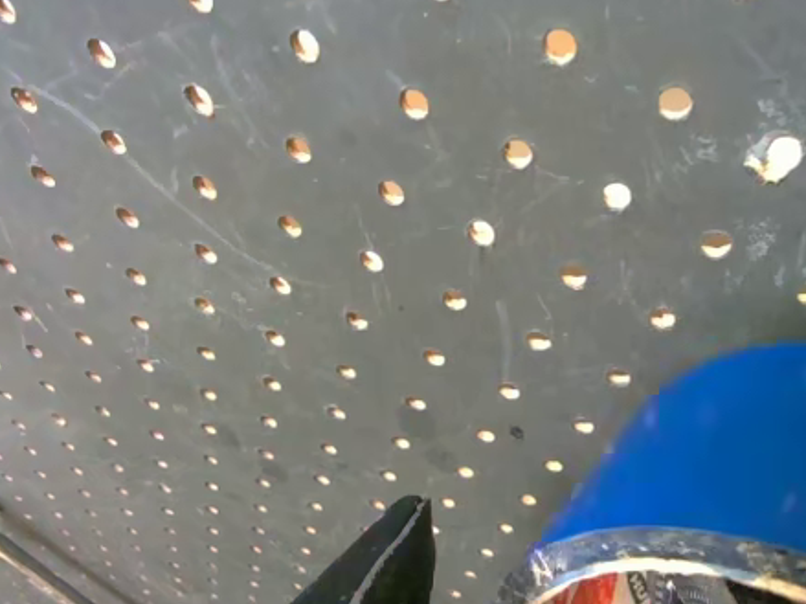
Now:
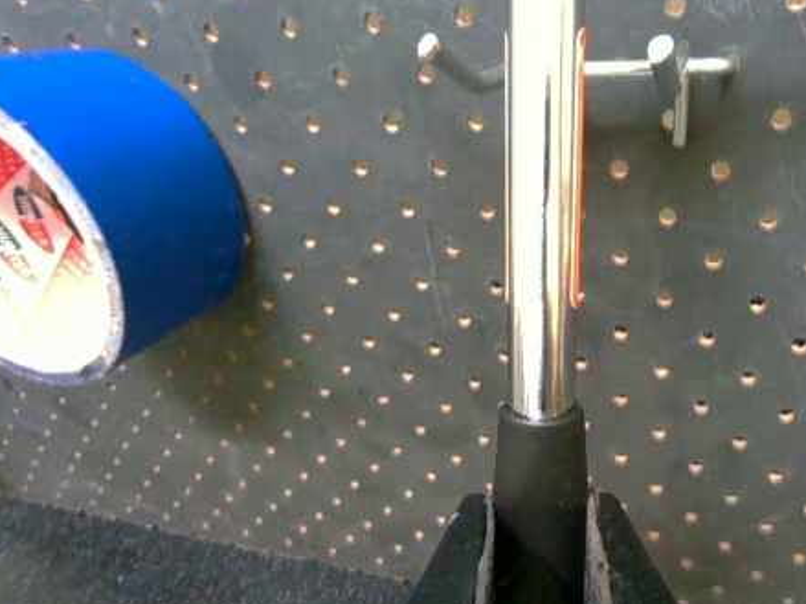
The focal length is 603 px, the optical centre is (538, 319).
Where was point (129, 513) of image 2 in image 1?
out of view
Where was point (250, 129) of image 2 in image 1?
out of view
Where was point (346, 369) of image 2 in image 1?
out of view
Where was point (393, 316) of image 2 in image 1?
out of view
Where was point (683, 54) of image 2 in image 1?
out of view
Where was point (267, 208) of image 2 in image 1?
out of view
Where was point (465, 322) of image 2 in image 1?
out of view
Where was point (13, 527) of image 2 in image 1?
out of view
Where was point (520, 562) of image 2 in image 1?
moved
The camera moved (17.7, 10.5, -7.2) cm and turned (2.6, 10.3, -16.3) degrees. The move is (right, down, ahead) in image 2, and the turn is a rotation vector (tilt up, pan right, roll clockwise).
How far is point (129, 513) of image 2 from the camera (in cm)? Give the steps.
In image 1: out of view, so can't triangulate
Depth by eye ~ 33.8 cm
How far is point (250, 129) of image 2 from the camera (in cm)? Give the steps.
In image 1: out of view, so can't triangulate
Depth by eye ~ 18.4 cm
